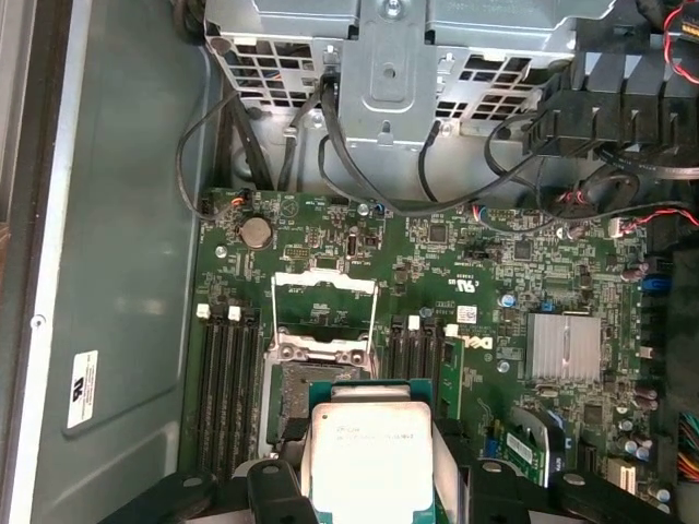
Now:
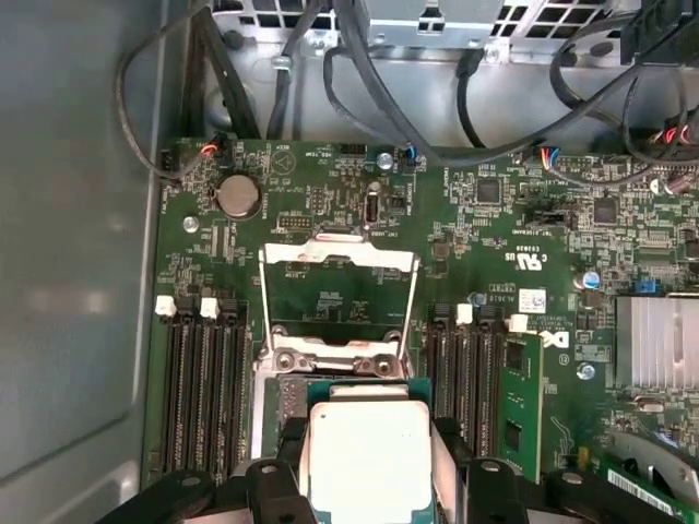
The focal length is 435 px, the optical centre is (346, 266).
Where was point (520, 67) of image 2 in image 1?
[467, 138]
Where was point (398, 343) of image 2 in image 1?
[366, 341]
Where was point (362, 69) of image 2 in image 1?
[342, 159]
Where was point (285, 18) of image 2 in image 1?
[293, 102]
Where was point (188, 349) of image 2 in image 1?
[217, 342]
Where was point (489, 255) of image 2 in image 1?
[437, 280]
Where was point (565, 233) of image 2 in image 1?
[492, 265]
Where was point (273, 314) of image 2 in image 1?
[279, 319]
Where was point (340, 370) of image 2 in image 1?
[326, 360]
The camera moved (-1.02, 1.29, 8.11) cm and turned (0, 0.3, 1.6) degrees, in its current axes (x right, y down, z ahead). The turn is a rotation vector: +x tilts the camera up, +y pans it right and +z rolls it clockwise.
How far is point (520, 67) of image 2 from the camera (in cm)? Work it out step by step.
Same point in image 1: (467, 138)
Lens distortion: small
Without the rotation = (467, 138) rotated by (0, -0.3, -1.6) degrees = (461, 135)
Parallax in y = 135 - 67 = 68 px
Pixels from centre = 135 - 266 = -131 px
Depth = (focal length × move down - pixels from centre × move ahead) / parallax = (435 × 1.29 - (-131) × 8.11) / 68 = (561.15 - (-1062.41)) / 68 = 1623.56 / 68 = 23.9 cm
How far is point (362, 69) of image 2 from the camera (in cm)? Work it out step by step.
Same point in image 1: (342, 159)
Lens distortion: small
Without the rotation = (342, 159) rotated by (0, -0.3, -1.6) degrees = (337, 159)
Parallax in y = 159 - 69 = 90 px
Pixels from centre = 159 - 266 = -107 px
Depth = (focal length × move down - pixels from centre × move ahead) / parallax = (435 × 1.29 - (-107) × 8.11) / 90 = (561.15 - (-867.77)) / 90 = 1428.92 / 90 = 15.9 cm
